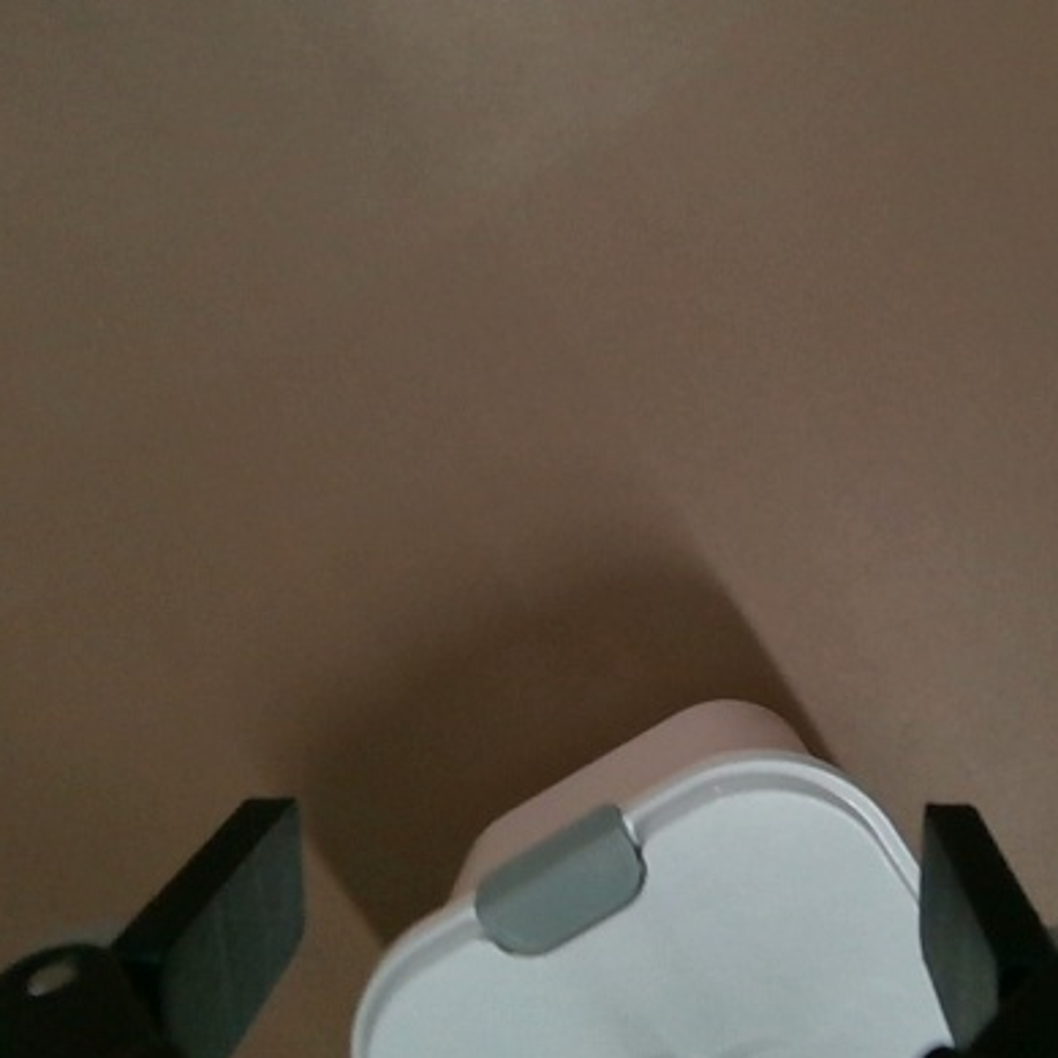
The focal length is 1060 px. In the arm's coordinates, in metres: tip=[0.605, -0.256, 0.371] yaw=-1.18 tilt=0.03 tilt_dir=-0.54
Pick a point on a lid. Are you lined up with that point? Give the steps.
Lid: pixel (711, 942)
Going straight down, the gripper lands at: (643, 545)
Offset right in the image: about 0.025 m
Offset up in the image: about -0.137 m
Image right, in the arm's axes = (cos(yaw), sin(yaw)) = (cos(-1.18), sin(-1.18)) = (0.381, -0.925)
Image up, in the arm's axes = (-sin(yaw), cos(yaw)) = (0.925, 0.381)
Move = offset right * image right + offset up * image up = 0.025 * (0.381, -0.925) + (-0.137) * (0.925, 0.381) = (-0.117, -0.075) m
Goal = tip + move = (0.605, -0.256) + (-0.117, -0.075) = (0.488, -0.331) m
Length of the move = sqrt((-0.117)^2 + (-0.075)^2) = 0.139 m
Lined up (within 0.02 m)? 0.139 >= 0.02, so no
